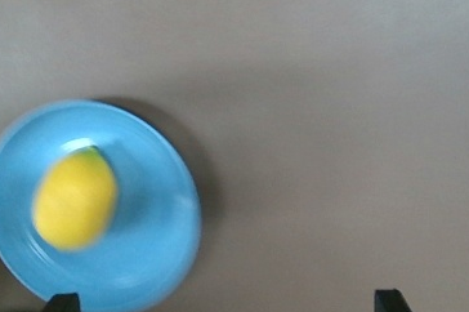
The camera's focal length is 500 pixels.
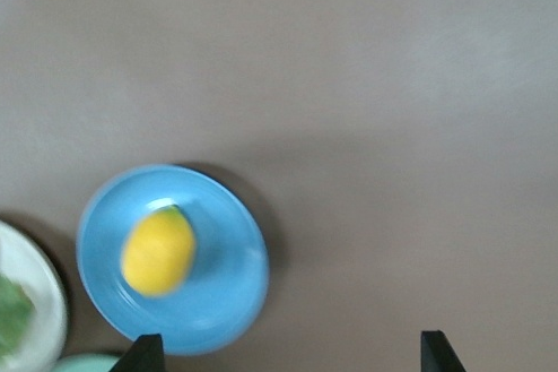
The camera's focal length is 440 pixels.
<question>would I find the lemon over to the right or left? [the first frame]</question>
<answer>left</answer>
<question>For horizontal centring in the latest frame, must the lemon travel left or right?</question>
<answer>right</answer>
